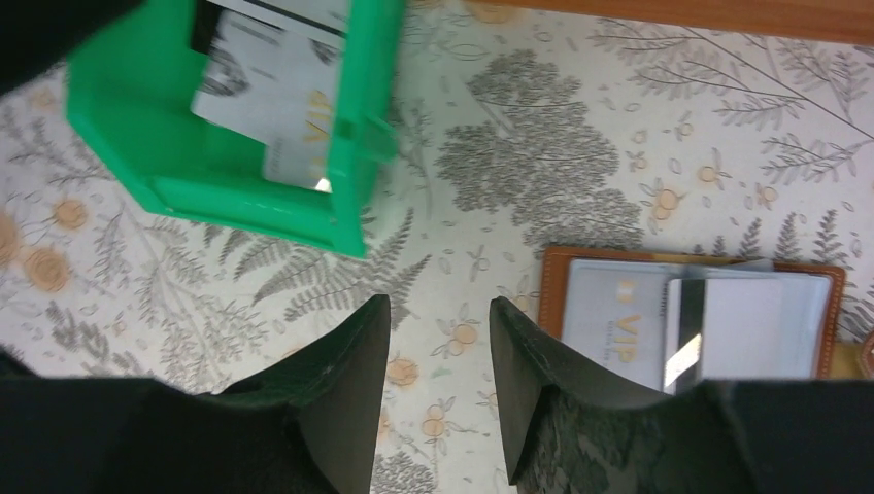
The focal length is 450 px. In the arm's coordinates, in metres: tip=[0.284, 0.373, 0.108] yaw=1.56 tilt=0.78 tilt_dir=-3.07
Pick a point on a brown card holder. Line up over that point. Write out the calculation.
Brown card holder: at (560, 256)
Where the gripper would land: (455, 267)
Error right in the image: about 0.056 m
Error up in the image: about 0.008 m
Image right, in the arm's axes = (cos(yaw), sin(yaw)) = (cos(1.56), sin(1.56)) = (0.011, 1.000)
Image up, in the arm's axes = (-sin(yaw), cos(yaw)) = (-1.000, 0.011)
Move = error right * image right + error up * image up = 0.056 * (0.011, 1.000) + 0.008 * (-1.000, 0.011) = (-0.007, 0.056) m
Goal = tip + move = (0.284, 0.373) + (-0.007, 0.056) = (0.277, 0.429) m
Length of the move = sqrt((-0.007)^2 + 0.056^2) = 0.056 m
Lined up to begin with (within 0.02 m)? 0.056 >= 0.02, so no
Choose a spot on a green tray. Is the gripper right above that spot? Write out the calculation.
Green tray: at (187, 164)
Where the gripper would land: (455, 267)
Error right in the image: about -0.133 m
Error up in the image: about 0.056 m
Image right, in the arm's axes = (cos(yaw), sin(yaw)) = (cos(1.56), sin(1.56)) = (0.011, 1.000)
Image up, in the arm's axes = (-sin(yaw), cos(yaw)) = (-1.000, 0.011)
Move = error right * image right + error up * image up = -0.133 * (0.011, 1.000) + 0.056 * (-1.000, 0.011) = (-0.057, -0.132) m
Goal = tip + move = (0.284, 0.373) + (-0.057, -0.132) = (0.227, 0.241) m
Length of the move = sqrt((-0.057)^2 + (-0.132)^2) = 0.144 m
Lined up (within 0.02 m)? 0.144 >= 0.02, so no
